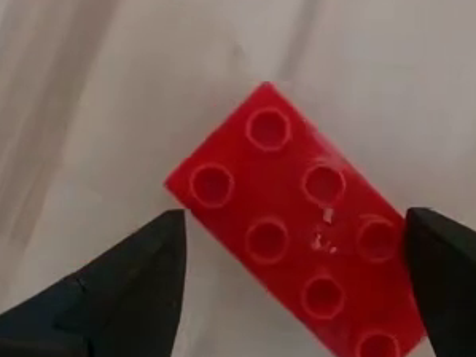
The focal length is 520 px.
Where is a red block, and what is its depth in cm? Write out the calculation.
Pixel: (268, 185)
Edges: (214, 131), (421, 338)
Size in the image = sqrt((421 - 214)^2 + (338 - 131)^2) = 293 px
Real size ≈ 6.1 cm
Depth = focal length * real size / size in the image = 520 * 6.1 / 293 = 10.8 cm
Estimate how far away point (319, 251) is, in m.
0.11
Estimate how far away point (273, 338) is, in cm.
12.7
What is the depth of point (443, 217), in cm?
10.1
